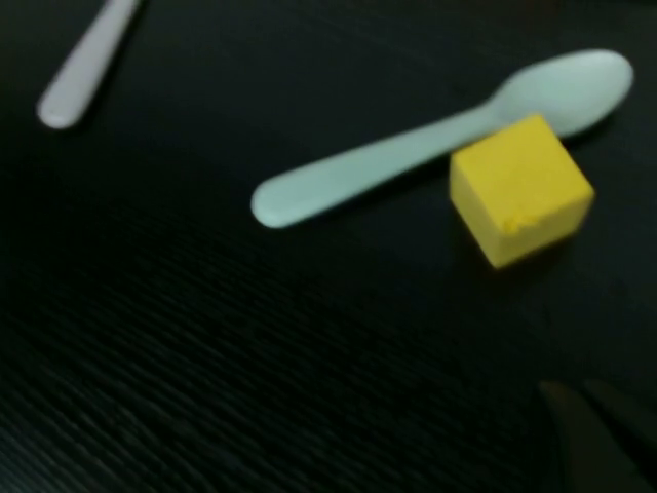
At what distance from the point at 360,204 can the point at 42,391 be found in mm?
155

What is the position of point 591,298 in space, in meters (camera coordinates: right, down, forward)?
(0.102, 0.015, 0.242)

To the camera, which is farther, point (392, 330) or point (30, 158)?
point (30, 158)

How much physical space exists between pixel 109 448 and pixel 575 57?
0.254 meters

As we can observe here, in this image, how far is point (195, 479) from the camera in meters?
0.240

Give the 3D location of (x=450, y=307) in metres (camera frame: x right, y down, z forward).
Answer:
(0.049, 0.019, 0.249)

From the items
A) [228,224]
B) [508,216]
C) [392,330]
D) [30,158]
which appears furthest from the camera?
[30,158]

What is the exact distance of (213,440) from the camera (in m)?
0.244

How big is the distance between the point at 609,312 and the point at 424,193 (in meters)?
0.086

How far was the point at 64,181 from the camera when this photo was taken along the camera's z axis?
29.5 centimetres

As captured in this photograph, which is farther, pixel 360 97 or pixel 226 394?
pixel 360 97

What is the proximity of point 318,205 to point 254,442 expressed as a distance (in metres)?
0.098

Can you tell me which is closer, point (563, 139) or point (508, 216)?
point (508, 216)

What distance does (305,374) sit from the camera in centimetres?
24.7

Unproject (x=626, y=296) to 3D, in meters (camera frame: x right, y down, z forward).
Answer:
(0.115, 0.014, 0.241)

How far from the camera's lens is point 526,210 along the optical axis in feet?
0.724

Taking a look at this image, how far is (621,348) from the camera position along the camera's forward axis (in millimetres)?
234

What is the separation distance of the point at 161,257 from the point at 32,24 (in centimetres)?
15.8

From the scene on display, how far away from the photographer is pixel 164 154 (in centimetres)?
29.2

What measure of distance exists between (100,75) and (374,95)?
13.8 cm

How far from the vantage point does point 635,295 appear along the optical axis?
0.240 m

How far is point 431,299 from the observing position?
25.1 cm

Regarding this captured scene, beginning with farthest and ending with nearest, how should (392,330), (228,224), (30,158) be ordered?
(30,158) → (228,224) → (392,330)
